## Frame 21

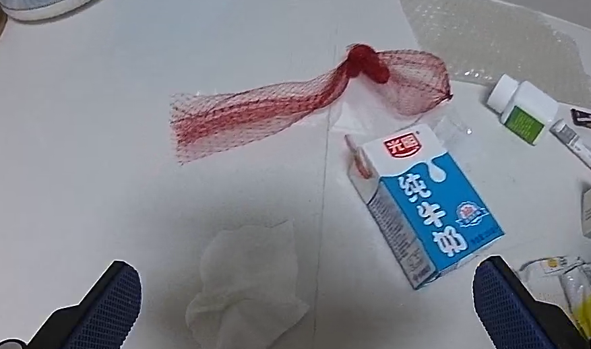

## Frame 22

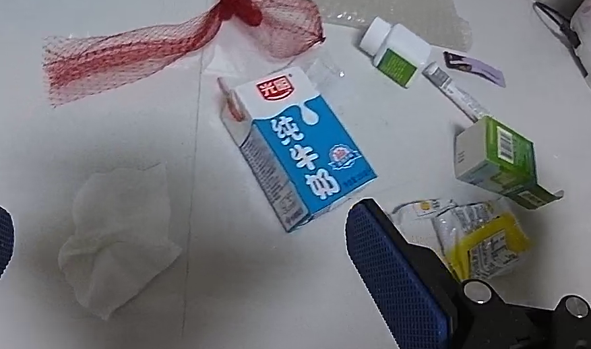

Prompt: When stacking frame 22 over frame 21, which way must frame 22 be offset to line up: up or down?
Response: Down

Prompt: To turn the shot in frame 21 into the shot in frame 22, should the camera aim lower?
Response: Yes

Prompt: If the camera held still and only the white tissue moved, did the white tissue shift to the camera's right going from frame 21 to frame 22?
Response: No

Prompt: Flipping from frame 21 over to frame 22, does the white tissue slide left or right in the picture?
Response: Left

